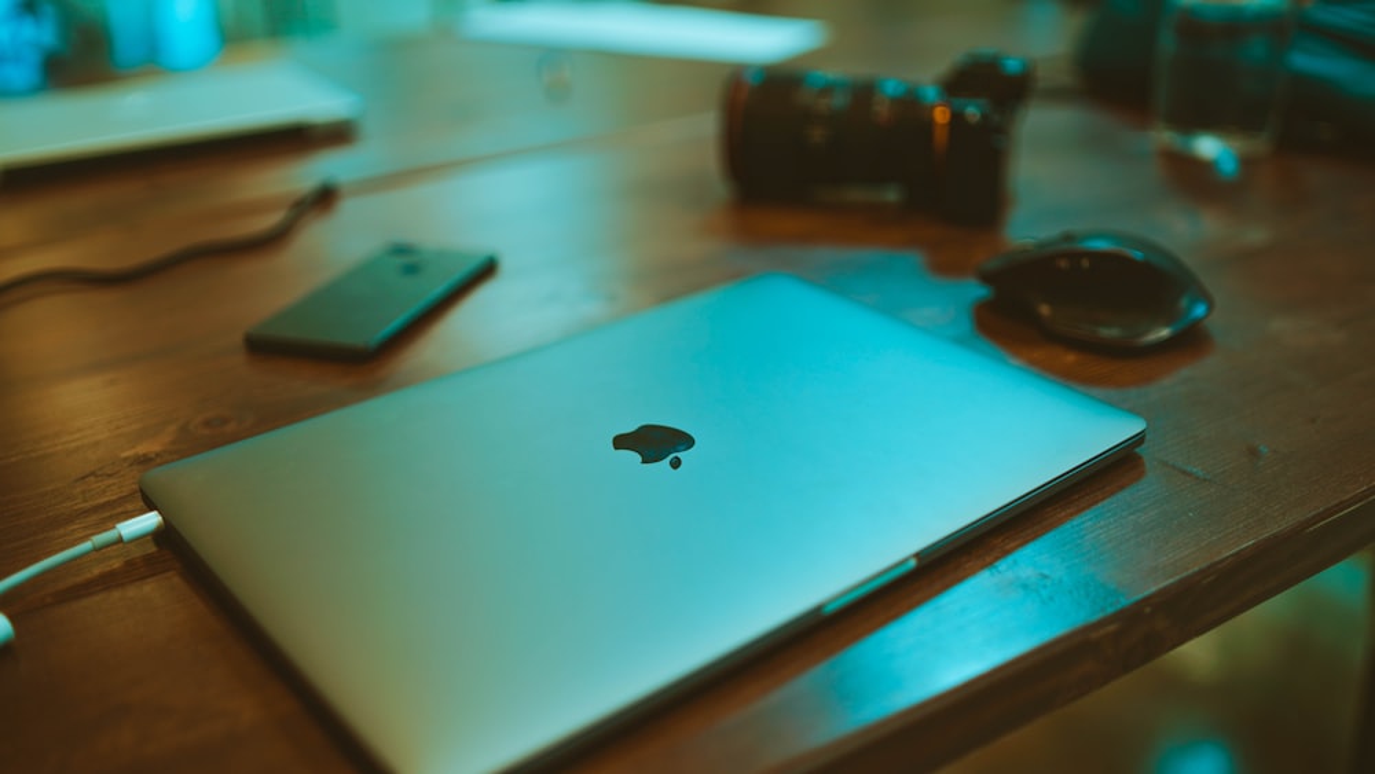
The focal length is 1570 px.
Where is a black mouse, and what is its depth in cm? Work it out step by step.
Location: (1099, 289)
Edge pixels: (978, 270), (1212, 303)
Size in pixels = sqrt((1212 - 978)^2 + (303 - 270)^2) = 236 px
Actual size ≈ 11.1 cm
Depth = focal length * actual size / size in pixels = 1570 * 11.1 / 236 = 73.8 cm
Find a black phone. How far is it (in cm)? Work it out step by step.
Location: (370, 303)
Edge pixels: (255, 349), (491, 253)
Size in pixels = sqrt((491 - 255)^2 + (349 - 253)^2) = 255 px
Actual size ≈ 12.7 cm
Depth = focal length * actual size / size in pixels = 1570 * 12.7 / 255 = 78.2 cm
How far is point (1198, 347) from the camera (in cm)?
73.5
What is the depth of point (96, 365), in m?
0.752
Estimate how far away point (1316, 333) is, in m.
0.747
